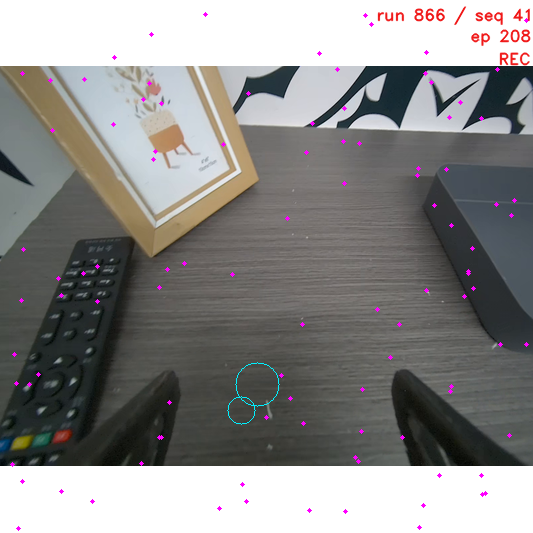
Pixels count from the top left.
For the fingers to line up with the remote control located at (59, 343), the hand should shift 148 mm left.
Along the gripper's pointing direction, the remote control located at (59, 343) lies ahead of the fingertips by 46 mm.
